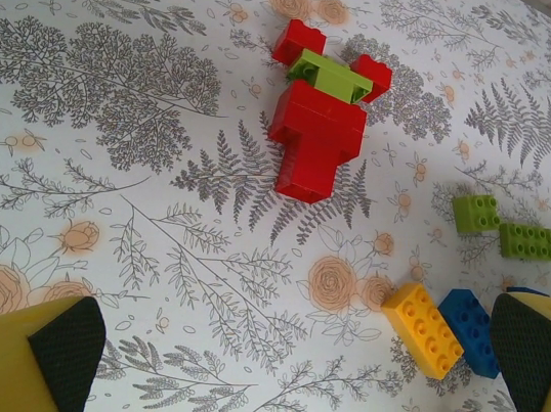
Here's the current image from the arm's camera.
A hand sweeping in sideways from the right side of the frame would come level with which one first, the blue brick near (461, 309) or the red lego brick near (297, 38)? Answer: The blue brick
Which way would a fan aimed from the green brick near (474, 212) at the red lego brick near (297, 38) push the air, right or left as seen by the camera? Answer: Left
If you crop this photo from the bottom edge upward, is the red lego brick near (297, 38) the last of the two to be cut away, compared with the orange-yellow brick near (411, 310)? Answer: Yes
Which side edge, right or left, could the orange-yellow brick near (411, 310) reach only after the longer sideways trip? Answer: Left
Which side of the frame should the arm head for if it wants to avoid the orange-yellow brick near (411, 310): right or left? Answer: Left
